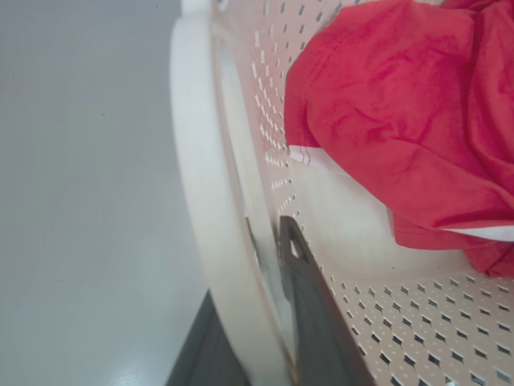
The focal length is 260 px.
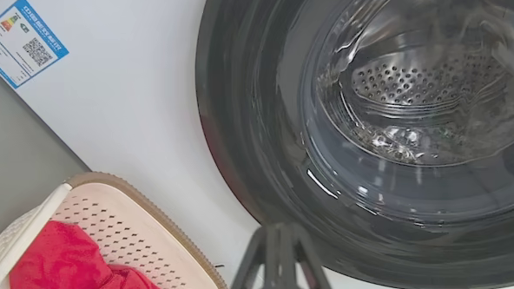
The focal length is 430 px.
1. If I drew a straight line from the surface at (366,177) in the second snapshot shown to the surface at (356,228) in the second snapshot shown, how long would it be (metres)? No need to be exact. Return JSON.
{"answer_m": 0.06}
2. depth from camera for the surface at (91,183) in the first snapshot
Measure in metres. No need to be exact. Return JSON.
{"answer_m": 0.41}
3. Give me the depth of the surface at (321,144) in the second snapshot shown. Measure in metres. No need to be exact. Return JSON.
{"answer_m": 0.49}
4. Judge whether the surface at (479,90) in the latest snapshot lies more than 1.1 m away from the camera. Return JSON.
{"answer": false}
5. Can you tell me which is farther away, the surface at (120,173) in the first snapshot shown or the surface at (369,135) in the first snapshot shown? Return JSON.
{"answer": "surface at (120,173) in the first snapshot shown"}
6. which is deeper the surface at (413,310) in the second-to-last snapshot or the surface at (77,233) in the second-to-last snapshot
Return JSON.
{"answer": "surface at (77,233) in the second-to-last snapshot"}
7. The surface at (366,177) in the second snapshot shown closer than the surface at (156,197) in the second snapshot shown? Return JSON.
{"answer": true}
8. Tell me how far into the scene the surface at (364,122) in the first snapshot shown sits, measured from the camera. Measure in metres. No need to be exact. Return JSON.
{"answer_m": 0.17}
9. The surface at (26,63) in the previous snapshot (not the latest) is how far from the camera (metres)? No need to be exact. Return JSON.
{"answer_m": 0.40}
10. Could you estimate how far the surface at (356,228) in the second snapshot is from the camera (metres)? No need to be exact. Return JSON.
{"answer_m": 0.51}
